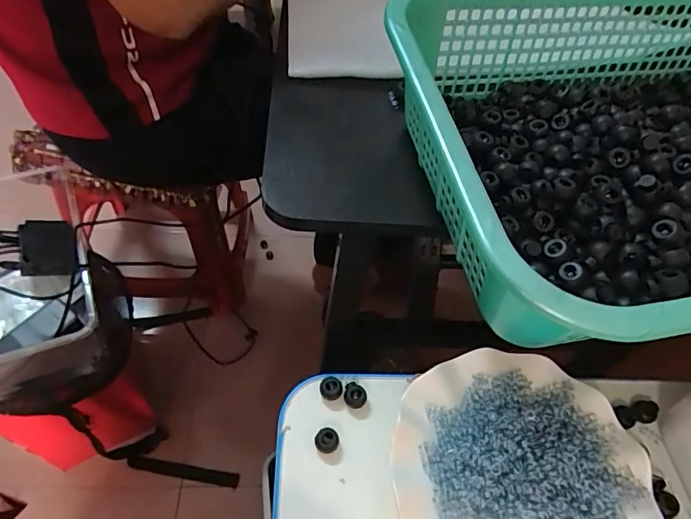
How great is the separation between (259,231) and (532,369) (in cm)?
99.2

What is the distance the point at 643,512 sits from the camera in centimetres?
34.2

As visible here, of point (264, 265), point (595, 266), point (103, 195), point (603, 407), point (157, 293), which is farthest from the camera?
point (264, 265)

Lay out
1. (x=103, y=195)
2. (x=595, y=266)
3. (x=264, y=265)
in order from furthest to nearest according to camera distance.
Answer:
1. (x=264, y=265)
2. (x=103, y=195)
3. (x=595, y=266)

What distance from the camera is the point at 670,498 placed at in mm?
364

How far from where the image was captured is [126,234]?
1.249m

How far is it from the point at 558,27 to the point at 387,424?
0.357 metres

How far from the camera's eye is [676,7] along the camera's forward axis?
424 mm

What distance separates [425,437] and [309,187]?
0.683 feet

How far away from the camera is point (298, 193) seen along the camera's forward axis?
0.374 m

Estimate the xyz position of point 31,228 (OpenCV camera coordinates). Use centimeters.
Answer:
(-48.9, -4.9, 74.9)

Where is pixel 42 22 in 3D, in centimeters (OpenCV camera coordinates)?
(-34.3, -26.8, 54.2)

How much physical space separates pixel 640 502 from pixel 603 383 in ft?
0.329

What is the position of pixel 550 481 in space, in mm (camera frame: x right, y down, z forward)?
(139, 151, 335)

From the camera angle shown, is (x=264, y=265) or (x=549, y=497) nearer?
(x=549, y=497)

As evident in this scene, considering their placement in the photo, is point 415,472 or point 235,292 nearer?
point 415,472

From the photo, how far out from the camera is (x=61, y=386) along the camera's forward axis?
0.678 metres

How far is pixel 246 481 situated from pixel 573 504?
76.0cm

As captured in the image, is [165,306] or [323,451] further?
[165,306]

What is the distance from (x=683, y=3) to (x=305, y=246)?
955 millimetres

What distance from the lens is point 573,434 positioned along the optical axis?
357 millimetres

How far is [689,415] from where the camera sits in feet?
1.212

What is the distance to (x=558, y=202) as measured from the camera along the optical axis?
337 mm
